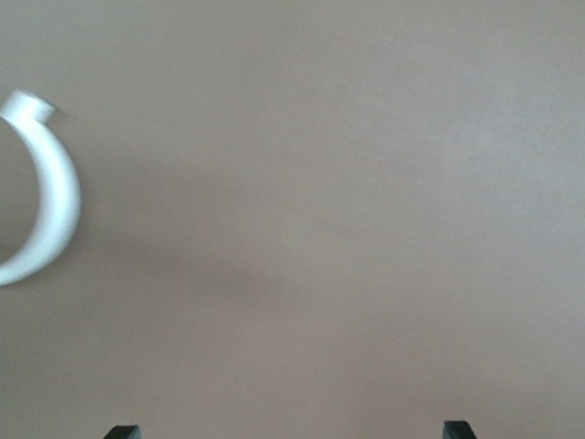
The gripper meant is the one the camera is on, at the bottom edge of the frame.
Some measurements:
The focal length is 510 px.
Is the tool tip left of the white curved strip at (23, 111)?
No.
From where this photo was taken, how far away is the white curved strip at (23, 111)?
0.418 metres.
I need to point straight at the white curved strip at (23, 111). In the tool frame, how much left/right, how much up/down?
0.241 metres left; 0.147 metres up.
